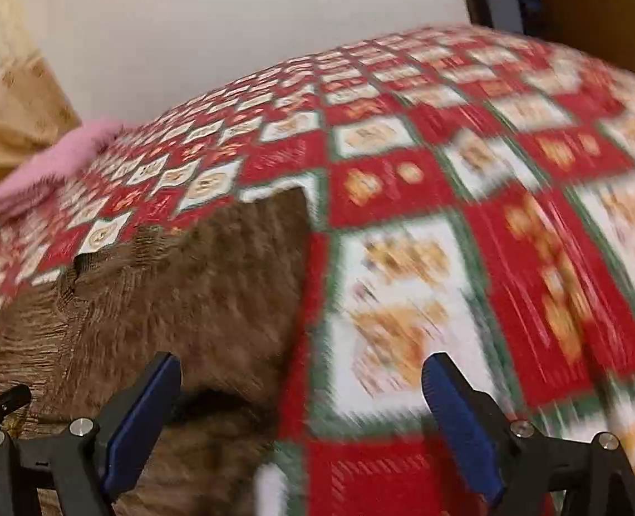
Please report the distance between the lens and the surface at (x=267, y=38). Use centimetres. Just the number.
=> 163.5
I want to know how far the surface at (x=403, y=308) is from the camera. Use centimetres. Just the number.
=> 17.3
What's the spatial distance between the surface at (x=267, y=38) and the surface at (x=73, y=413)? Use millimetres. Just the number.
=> 1997
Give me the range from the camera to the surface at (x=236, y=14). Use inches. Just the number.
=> 60.1
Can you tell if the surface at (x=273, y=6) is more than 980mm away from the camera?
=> Yep.
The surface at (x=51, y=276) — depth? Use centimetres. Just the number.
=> 37.4
